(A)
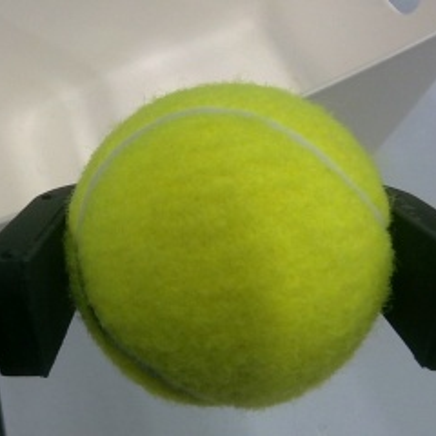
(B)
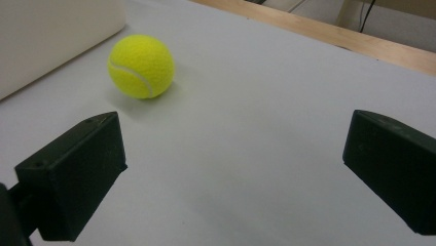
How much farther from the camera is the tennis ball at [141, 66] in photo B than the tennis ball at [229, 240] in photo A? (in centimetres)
14cm.
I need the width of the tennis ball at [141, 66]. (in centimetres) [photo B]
About 6cm.
